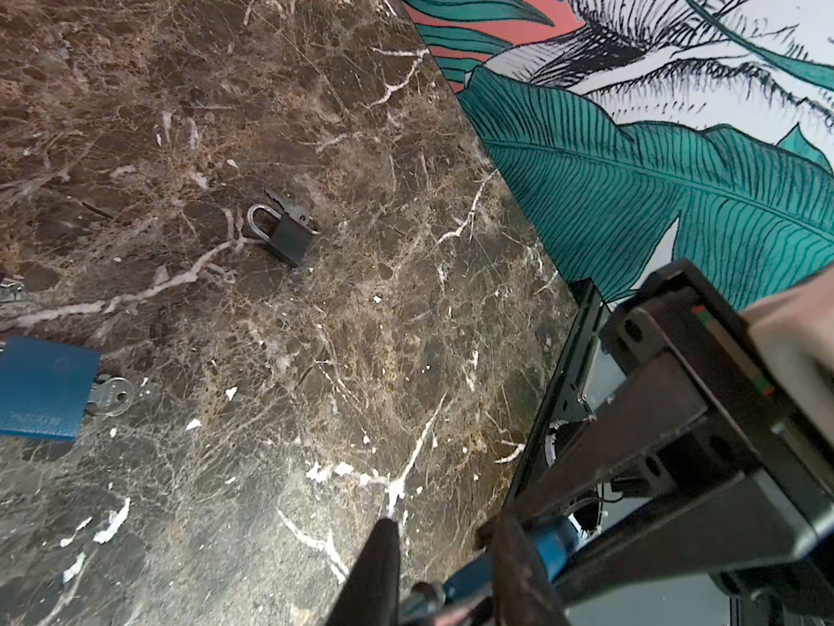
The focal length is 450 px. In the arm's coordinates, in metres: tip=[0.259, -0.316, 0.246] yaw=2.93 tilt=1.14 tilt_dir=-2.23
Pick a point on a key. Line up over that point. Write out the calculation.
Key: pixel (109, 396)
Going straight down, the gripper lands at: (139, 548)
Offset right in the image ≈ -0.035 m
Offset up in the image ≈ 0.068 m
Image right, in the arm's axes = (cos(yaw), sin(yaw)) = (cos(2.93), sin(2.93)) = (-0.978, 0.210)
Image up, in the arm's axes = (-sin(yaw), cos(yaw)) = (-0.210, -0.978)
Move = offset right · image right + offset up · image up = -0.035 · (-0.978, 0.210) + 0.068 · (-0.210, -0.978) = (0.020, -0.074) m
New position = tip + move = (0.259, -0.316) + (0.020, -0.074) = (0.279, -0.390) m
Distance to move = √(0.020² + (-0.074)²) = 0.077 m
Lined up to begin with (within 0.02 m)? 0.077 ≥ 0.02, so no
